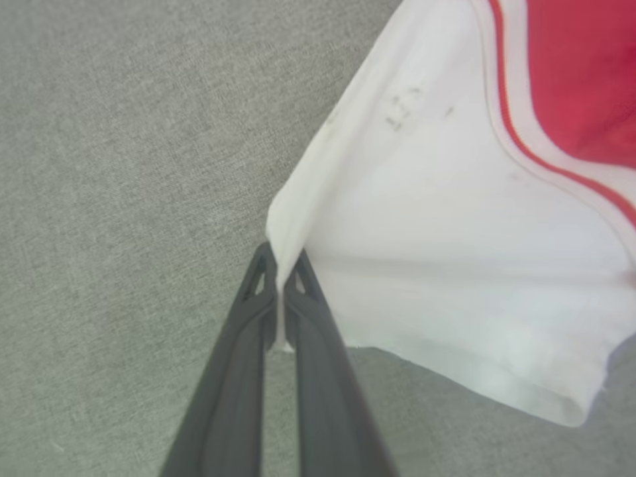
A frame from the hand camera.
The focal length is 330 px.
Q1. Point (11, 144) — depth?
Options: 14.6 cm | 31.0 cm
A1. 14.6 cm

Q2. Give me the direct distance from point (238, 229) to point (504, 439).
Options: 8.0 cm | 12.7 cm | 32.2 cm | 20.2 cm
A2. 12.7 cm

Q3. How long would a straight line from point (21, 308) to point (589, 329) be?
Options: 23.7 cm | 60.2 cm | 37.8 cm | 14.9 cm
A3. 23.7 cm

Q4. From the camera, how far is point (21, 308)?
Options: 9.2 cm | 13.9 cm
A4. 13.9 cm

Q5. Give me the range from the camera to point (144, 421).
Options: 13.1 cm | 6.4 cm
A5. 13.1 cm

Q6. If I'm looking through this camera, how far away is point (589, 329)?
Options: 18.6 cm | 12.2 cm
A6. 12.2 cm

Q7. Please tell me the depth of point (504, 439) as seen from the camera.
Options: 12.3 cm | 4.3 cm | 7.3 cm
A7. 12.3 cm

